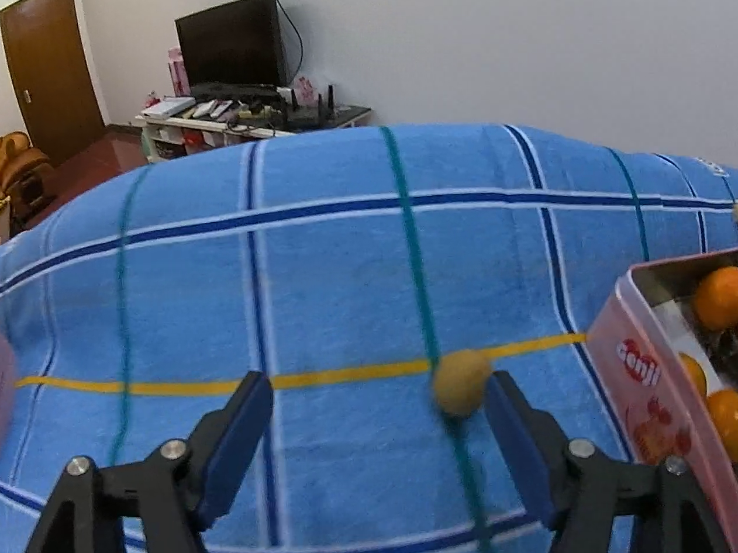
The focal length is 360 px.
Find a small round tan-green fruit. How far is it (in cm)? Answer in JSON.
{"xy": [460, 376], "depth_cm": 13.5}
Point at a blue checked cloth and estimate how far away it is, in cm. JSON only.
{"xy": [265, 255], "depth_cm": 16.7}
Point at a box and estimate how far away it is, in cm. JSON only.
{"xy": [642, 329], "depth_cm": 12.2}
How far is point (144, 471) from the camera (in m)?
0.061
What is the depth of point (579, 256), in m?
0.180
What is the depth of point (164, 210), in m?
0.169
